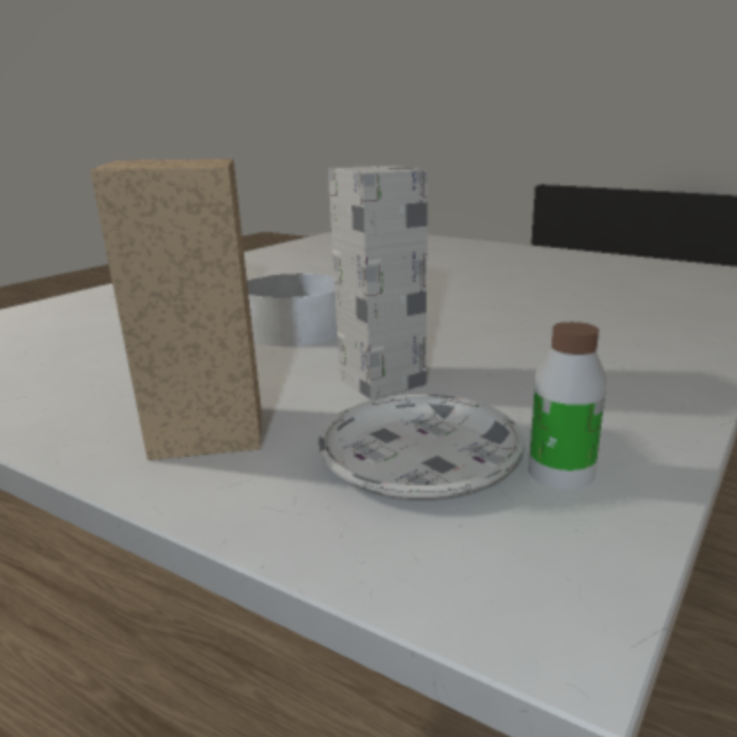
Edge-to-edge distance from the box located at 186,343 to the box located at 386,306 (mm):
88 millimeters
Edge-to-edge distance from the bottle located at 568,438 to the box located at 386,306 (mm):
165 millimeters
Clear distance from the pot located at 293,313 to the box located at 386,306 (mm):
107 millimeters
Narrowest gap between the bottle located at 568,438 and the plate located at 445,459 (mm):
5 millimeters
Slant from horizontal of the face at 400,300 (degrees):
90°
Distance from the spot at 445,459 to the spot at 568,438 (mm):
96 millimeters
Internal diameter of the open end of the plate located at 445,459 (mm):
144 millimeters
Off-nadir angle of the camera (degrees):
69°
